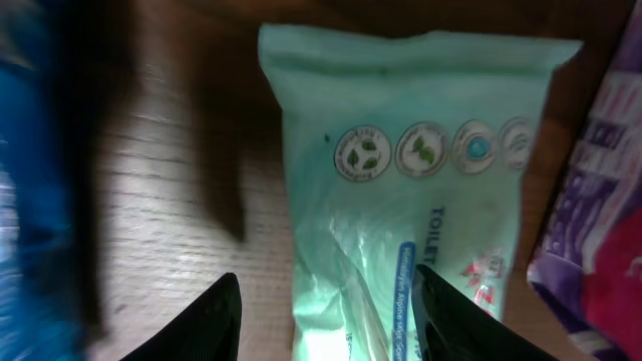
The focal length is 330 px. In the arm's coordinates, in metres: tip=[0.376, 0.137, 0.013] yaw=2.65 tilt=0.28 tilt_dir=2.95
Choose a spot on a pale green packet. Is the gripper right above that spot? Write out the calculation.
Pale green packet: pixel (413, 110)
Spot straight below the gripper: (302, 260)
Offset right in the image ≈ 0.035 m
Offset up in the image ≈ 0.051 m
Image right, in the arm's axes = (cos(yaw), sin(yaw)) = (cos(2.65), sin(2.65)) = (-0.882, 0.472)
Image up, in the arm's axes = (-sin(yaw), cos(yaw)) = (-0.472, -0.882)
Move = offset right * image right + offset up * image up = 0.035 * (-0.882, 0.472) + 0.051 * (-0.472, -0.882) = (-0.055, -0.028) m
Goal = tip + move = (0.376, 0.137) + (-0.055, -0.028) = (0.321, 0.109) m
Length of the move = sqrt((-0.055)^2 + (-0.028)^2) = 0.062 m
Lined up (within 0.02 m)? 0.062 >= 0.02, so no
